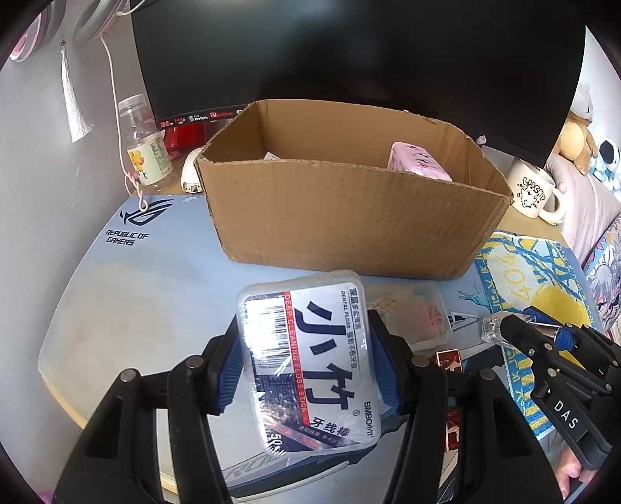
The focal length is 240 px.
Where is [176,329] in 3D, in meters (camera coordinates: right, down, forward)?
(-0.107, 0.062, 0.169)

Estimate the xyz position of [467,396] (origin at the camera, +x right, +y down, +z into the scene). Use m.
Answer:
(0.056, 0.050, 0.059)

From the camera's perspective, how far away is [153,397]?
6.0 cm

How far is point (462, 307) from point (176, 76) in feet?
1.30

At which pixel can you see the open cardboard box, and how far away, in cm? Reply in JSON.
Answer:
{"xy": [349, 217], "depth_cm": 15.1}

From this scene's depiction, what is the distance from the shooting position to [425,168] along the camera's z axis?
0.516 ft

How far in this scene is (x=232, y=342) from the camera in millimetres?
88

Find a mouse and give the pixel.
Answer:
[192,175]

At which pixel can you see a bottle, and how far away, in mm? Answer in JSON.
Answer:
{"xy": [146, 147], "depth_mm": 245}

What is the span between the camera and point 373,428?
0.08 metres

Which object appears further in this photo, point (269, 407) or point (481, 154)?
point (481, 154)

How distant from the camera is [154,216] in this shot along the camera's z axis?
26.2cm

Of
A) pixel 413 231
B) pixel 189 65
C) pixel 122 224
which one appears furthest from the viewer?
pixel 122 224

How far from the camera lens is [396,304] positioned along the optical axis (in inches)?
6.32

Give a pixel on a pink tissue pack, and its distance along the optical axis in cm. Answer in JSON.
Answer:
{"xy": [417, 165], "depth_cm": 16.0}

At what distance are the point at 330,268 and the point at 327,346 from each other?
113mm

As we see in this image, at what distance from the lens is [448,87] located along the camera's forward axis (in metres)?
0.19

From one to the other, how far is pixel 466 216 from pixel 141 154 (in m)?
0.37

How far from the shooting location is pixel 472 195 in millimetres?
119

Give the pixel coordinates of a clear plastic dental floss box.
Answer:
(307, 357)

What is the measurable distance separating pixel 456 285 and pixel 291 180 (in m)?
0.18
